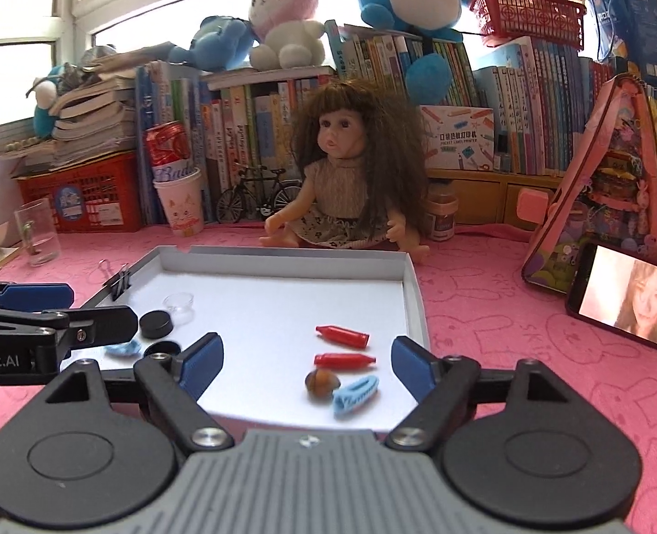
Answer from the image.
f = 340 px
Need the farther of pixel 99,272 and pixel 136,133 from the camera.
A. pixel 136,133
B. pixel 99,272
A. pixel 136,133

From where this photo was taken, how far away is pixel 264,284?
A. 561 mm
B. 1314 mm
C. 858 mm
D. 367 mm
D. 367 mm

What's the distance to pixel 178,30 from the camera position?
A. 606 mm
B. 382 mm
A. 606 mm

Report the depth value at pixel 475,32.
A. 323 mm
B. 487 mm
B. 487 mm

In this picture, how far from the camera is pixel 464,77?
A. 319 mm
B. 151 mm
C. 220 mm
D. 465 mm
D. 465 mm

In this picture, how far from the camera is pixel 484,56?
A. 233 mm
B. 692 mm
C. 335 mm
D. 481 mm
D. 481 mm

